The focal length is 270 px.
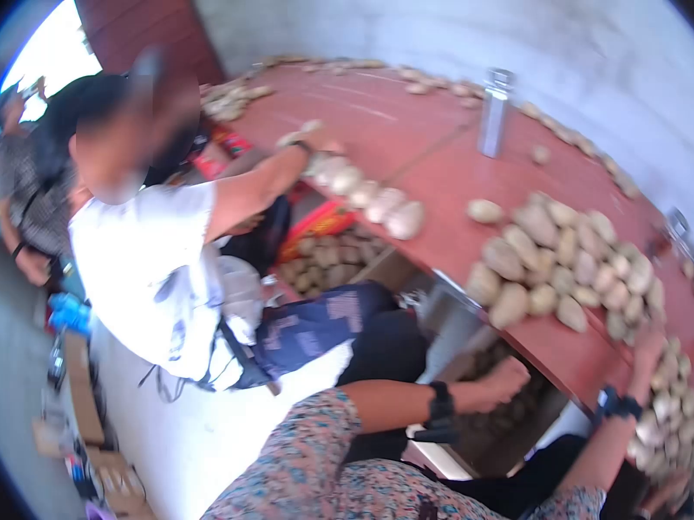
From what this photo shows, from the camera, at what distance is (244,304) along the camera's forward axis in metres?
0.54

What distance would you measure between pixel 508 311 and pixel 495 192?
30.4cm

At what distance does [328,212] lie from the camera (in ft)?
2.77

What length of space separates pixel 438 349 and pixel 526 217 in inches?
20.32

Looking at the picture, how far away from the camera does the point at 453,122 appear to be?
71.6cm

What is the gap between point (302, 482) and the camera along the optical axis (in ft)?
0.56

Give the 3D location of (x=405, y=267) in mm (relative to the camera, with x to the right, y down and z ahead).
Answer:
(158, 19, 709)

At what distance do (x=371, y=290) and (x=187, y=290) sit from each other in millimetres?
342

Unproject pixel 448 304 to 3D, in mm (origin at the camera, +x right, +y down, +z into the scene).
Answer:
(335, 146, 835)

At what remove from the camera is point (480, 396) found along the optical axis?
30.5 cm

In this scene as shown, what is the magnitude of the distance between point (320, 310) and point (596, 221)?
22.34 inches

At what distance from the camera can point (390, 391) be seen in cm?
31.3

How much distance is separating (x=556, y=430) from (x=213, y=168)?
1.69 meters

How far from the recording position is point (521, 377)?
32.4 centimetres

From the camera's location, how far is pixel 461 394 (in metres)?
0.31

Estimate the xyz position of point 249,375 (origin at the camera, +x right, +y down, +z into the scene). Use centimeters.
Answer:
(-22.6, 25.6, 53.8)

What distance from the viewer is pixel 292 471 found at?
0.18 m

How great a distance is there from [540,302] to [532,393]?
1.295ft
